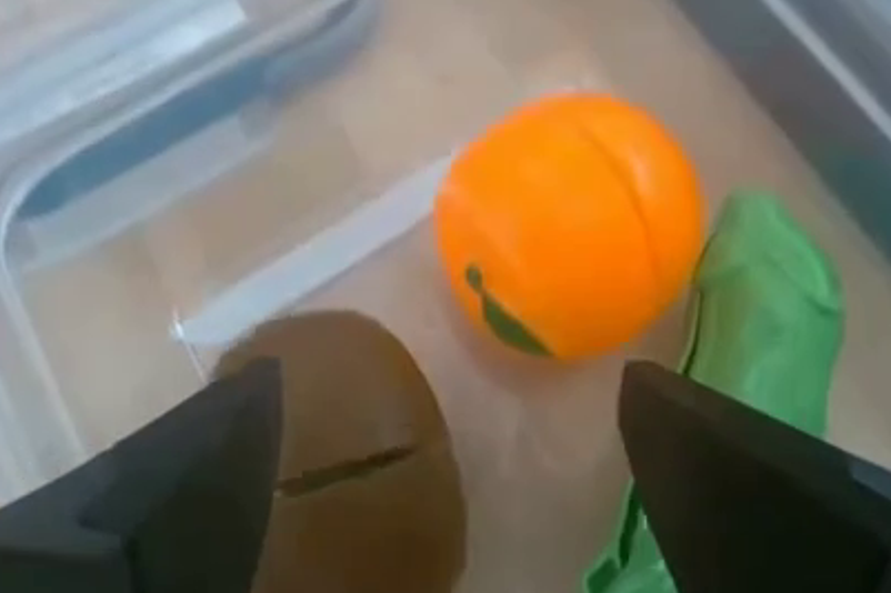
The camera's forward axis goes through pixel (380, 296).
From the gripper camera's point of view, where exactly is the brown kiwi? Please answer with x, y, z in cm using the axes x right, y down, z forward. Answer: (-0.2, 4.2, 12.3)
